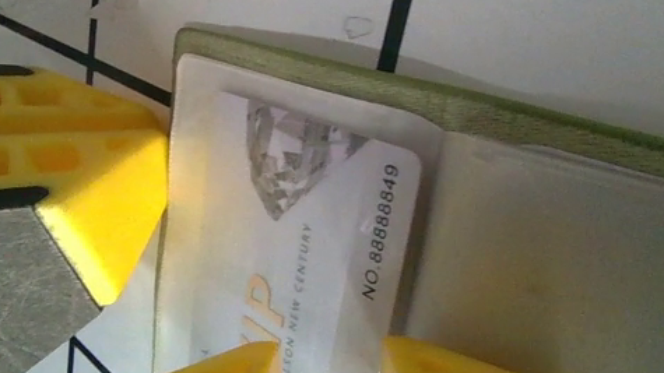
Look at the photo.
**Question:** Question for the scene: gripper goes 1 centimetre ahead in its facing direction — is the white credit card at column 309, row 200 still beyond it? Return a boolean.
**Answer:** true

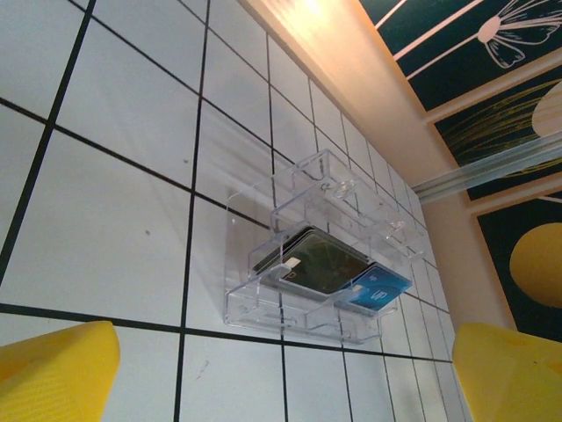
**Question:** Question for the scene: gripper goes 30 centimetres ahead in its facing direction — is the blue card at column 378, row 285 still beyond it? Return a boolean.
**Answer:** false

